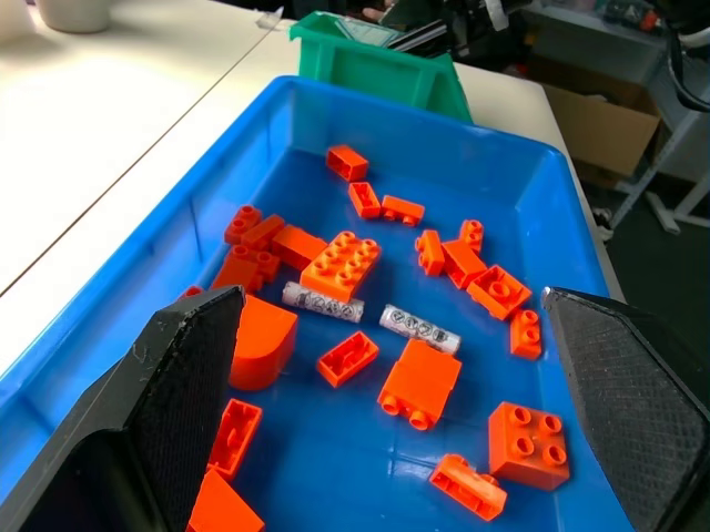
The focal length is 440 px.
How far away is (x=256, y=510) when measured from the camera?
0.167m

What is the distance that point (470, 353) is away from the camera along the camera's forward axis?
243 millimetres

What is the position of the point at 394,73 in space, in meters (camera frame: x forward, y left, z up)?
(0.338, -0.031, 0.152)

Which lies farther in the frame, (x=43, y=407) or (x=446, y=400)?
(x=446, y=400)

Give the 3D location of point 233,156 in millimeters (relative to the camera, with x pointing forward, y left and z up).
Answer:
(254, 70, 65)

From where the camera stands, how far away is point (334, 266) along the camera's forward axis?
0.246m

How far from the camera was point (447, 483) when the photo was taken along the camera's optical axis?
186mm

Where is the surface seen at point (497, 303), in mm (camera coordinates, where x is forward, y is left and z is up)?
(257, -85, -21)

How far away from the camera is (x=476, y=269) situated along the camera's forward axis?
10.70 inches

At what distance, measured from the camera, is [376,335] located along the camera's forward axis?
0.239 metres

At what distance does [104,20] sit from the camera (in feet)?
1.533

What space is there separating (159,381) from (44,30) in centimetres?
54.8

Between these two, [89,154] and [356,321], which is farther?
[89,154]

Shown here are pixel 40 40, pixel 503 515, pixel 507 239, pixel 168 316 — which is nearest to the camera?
pixel 168 316

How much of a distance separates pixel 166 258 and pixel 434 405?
14.1 centimetres

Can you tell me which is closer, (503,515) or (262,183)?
(503,515)

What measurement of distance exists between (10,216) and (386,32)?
0.333 metres

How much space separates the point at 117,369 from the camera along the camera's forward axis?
0.064m

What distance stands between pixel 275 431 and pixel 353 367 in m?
0.045

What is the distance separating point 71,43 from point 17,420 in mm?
447

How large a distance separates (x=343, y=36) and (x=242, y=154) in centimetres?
21.9

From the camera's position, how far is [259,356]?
184mm

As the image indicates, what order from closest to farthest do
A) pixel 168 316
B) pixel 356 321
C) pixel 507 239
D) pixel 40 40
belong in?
pixel 168 316, pixel 356 321, pixel 507 239, pixel 40 40
